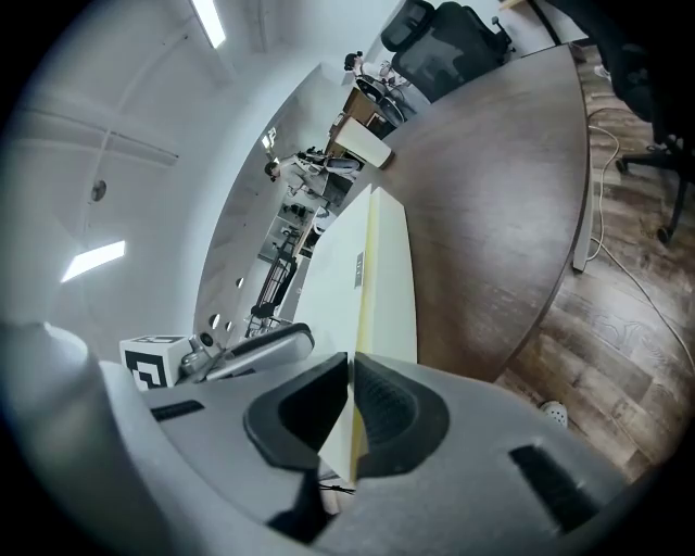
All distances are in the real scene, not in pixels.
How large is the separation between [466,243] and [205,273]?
143.98 inches

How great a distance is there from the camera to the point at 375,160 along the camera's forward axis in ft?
1.352

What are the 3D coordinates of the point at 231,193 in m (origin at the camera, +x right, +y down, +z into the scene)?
(-1.913, -1.286, 2.180)

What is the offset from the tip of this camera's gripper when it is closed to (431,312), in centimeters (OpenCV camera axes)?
(8.2, -1.7, 3.1)

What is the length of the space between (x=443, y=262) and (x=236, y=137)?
3241mm

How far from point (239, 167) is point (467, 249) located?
3.049 m

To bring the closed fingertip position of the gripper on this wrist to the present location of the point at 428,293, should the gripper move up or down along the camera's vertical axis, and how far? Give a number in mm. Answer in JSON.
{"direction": "up", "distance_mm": 32}

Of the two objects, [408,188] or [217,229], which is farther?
[217,229]

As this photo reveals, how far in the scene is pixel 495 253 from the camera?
102mm

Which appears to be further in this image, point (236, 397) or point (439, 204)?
point (439, 204)

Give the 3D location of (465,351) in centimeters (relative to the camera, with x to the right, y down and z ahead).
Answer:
(8.4, 5.7, 9.7)

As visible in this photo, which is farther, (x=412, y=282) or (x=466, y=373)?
(x=412, y=282)

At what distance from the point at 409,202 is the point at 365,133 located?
0.953 feet

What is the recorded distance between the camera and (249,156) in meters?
2.020

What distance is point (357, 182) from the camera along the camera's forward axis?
2.073 feet

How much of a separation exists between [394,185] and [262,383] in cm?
37.3

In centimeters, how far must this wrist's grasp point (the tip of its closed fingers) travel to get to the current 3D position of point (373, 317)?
3.9

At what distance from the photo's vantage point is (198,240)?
2145 mm

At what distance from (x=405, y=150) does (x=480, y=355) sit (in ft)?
1.451

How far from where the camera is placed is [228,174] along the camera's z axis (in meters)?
1.975

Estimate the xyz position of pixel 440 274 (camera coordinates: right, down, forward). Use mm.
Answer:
(88, 2, 145)

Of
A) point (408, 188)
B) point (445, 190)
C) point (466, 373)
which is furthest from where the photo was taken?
point (408, 188)

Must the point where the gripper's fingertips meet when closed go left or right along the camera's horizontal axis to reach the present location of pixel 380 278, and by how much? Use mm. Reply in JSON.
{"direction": "right", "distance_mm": 36}

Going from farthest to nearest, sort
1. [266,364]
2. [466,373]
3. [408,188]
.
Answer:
[408,188], [266,364], [466,373]

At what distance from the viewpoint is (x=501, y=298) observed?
89 mm

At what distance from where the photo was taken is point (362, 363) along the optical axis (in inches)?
3.72

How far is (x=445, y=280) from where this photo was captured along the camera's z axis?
0.451 feet
